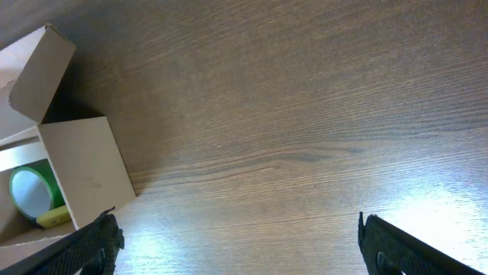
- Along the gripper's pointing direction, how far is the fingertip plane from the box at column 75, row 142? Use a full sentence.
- The forward offset of the box at column 75, row 142 from the gripper's fingertips along the approach axis is 0.207 metres.
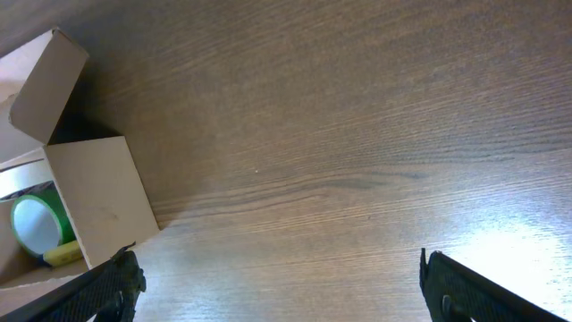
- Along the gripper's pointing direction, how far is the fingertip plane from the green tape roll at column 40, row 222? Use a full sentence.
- The forward offset of the green tape roll at column 40, row 222 from the gripper's fingertips along the approach axis is 0.228 metres.
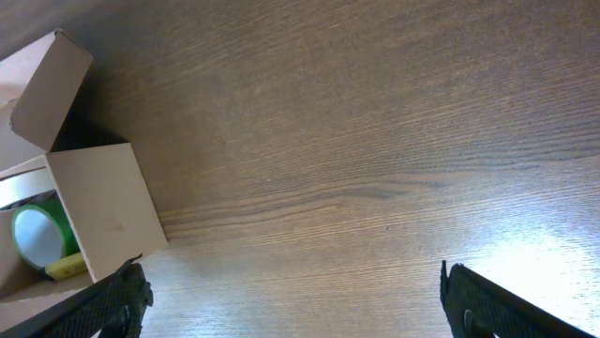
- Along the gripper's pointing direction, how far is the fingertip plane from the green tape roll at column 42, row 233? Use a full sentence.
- The forward offset of the green tape roll at column 42, row 233 from the gripper's fingertips along the approach axis is 0.228 metres.
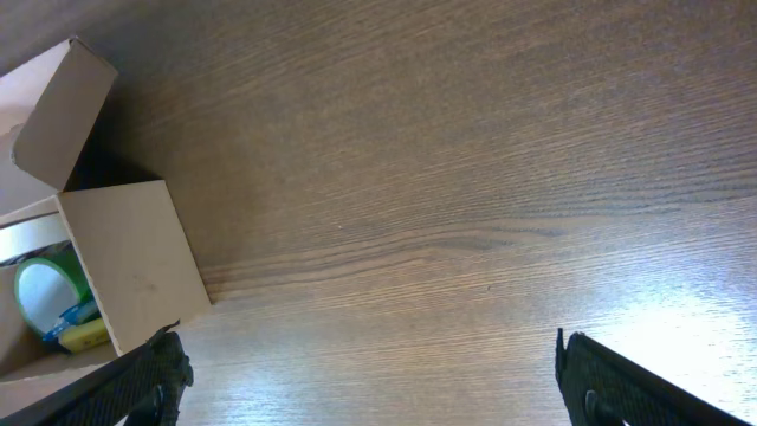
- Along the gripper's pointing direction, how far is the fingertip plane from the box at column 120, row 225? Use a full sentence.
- The forward offset of the box at column 120, row 225 from the gripper's fingertips along the approach axis is 0.206 metres.
